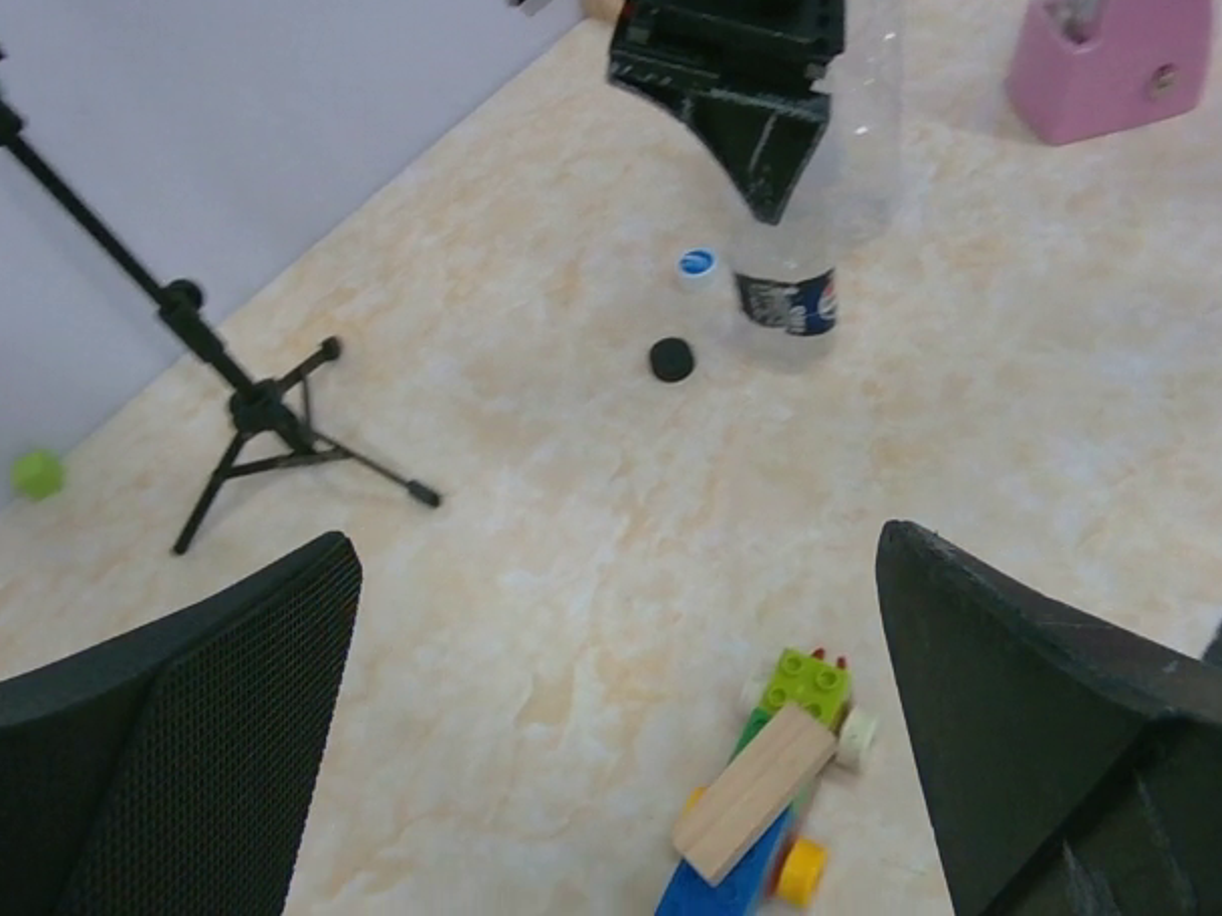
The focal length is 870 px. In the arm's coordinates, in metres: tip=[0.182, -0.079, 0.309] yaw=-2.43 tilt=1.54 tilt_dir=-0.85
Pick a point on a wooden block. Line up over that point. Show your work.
Wooden block: pixel (770, 786)
Where the gripper would land: (802, 878)
Gap right in the image ≈ -0.005 m
Gap up in the image ≈ 0.025 m
Image right, in the arm's axes = (cos(yaw), sin(yaw)) = (cos(-2.43), sin(-2.43)) = (-0.757, -0.653)
Image up, in the arm's axes = (-sin(yaw), cos(yaw)) = (0.653, -0.757)
Move = gap right × image right + gap up × image up = -0.005 × (-0.757, -0.653) + 0.025 × (0.653, -0.757) = (0.020, -0.016) m
Goal = tip + move = (0.182, -0.079) + (0.020, -0.016) = (0.202, -0.095) m
Distance to move = √(0.020² + (-0.016)²) = 0.026 m
Already lined up (within 0.02 m)? 0.026 ≥ 0.02, so no
